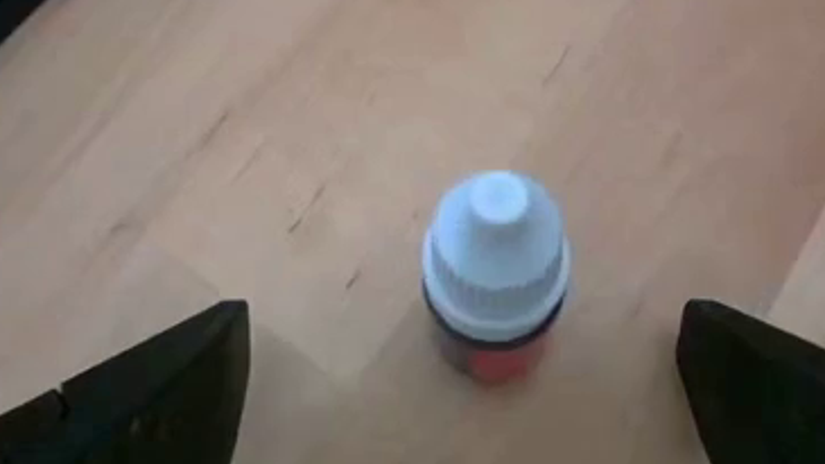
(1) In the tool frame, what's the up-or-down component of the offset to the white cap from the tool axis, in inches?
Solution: up 1.0
